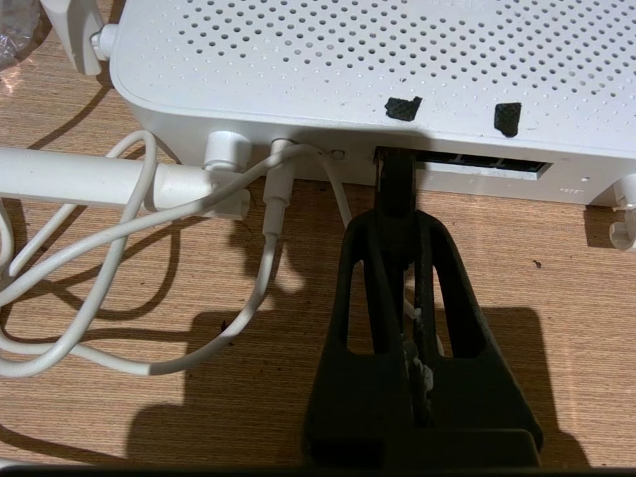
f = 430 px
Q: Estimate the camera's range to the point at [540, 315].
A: Approximately 5 in.
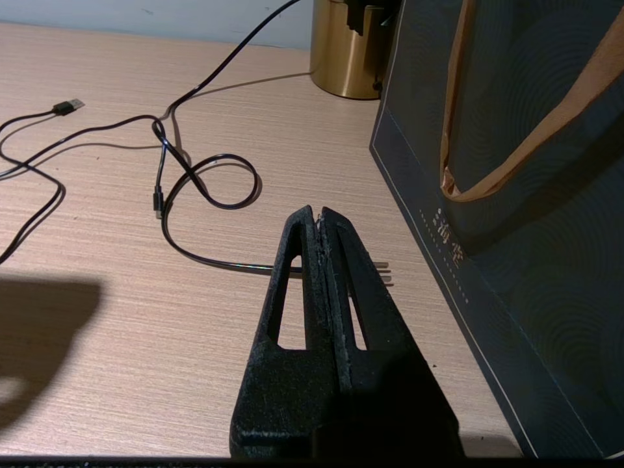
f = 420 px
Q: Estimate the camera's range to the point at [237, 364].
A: Approximately 11 in.
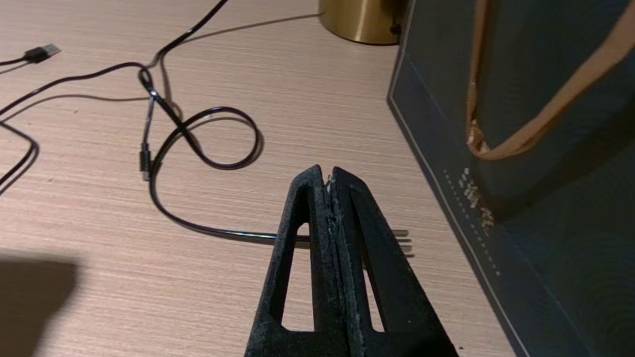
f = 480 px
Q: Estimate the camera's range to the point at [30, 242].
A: Approximately 13 in.
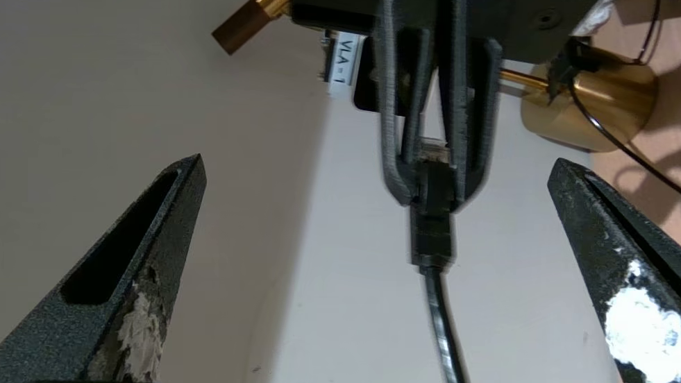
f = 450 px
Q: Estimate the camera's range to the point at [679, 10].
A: Approximately 22 in.
